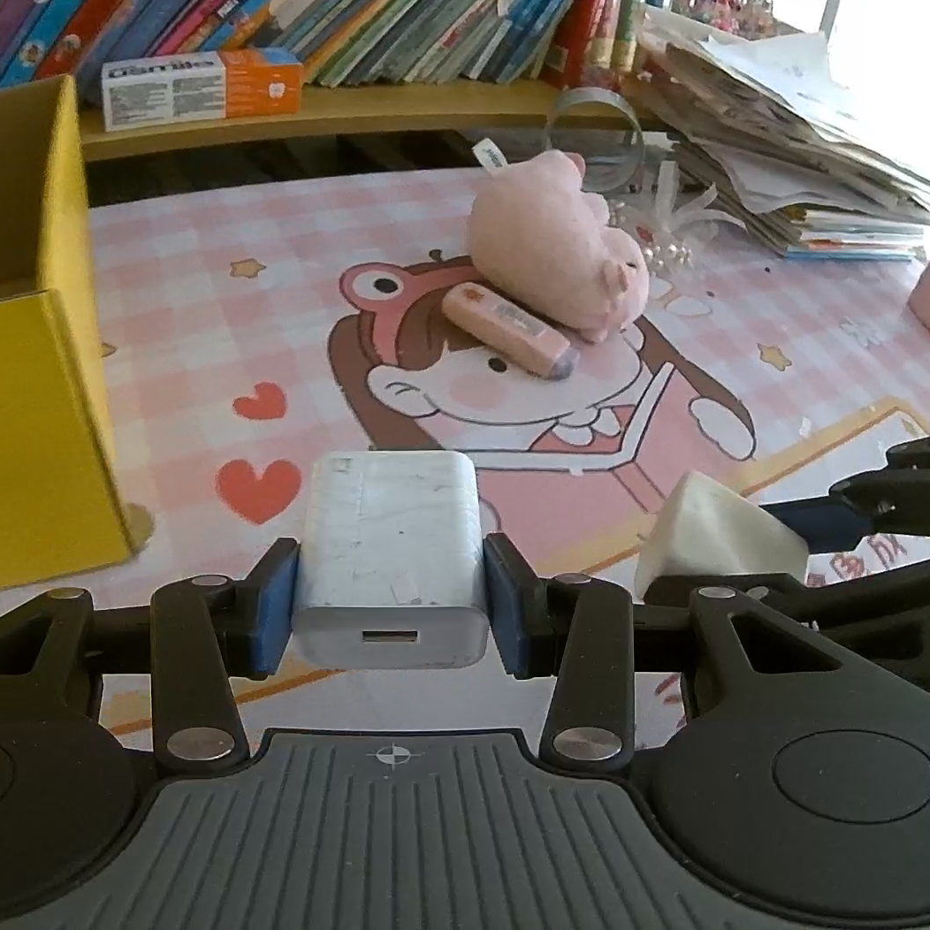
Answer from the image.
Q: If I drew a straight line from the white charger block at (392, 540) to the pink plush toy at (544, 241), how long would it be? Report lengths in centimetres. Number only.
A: 23.4
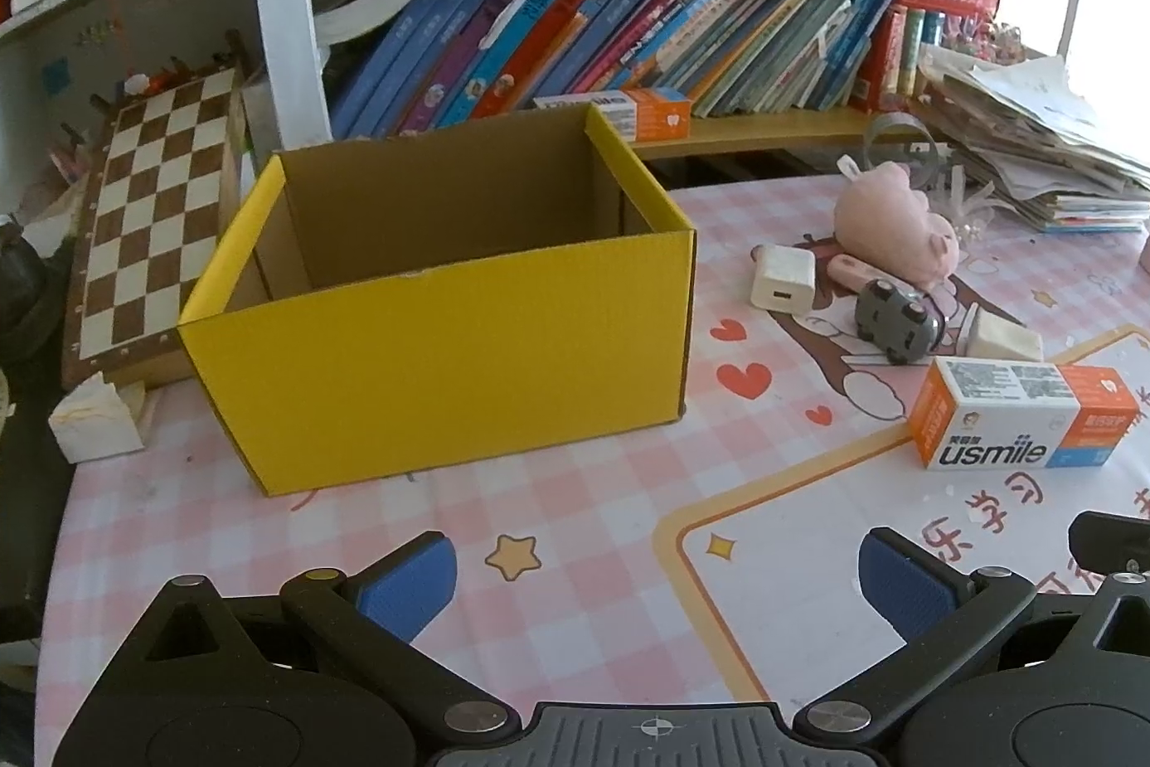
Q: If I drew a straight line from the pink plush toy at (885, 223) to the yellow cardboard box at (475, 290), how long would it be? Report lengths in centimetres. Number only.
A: 33.4
